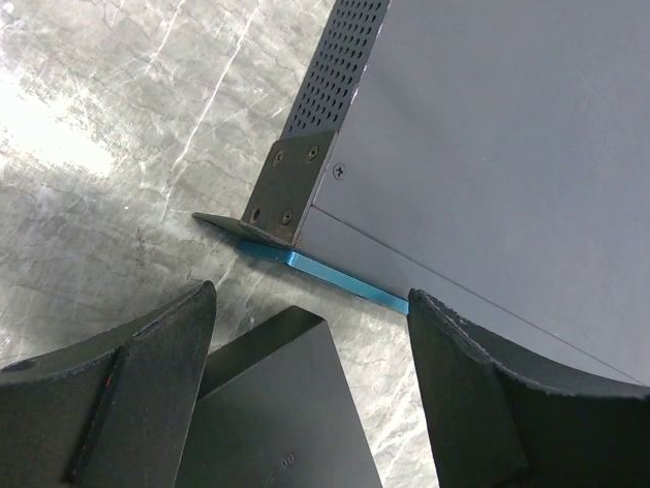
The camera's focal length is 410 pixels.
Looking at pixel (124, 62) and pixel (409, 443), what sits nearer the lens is pixel (124, 62).
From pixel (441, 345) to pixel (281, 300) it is 87 mm.
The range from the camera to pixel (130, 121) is 135 mm.
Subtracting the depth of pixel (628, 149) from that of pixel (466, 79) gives -103 mm.
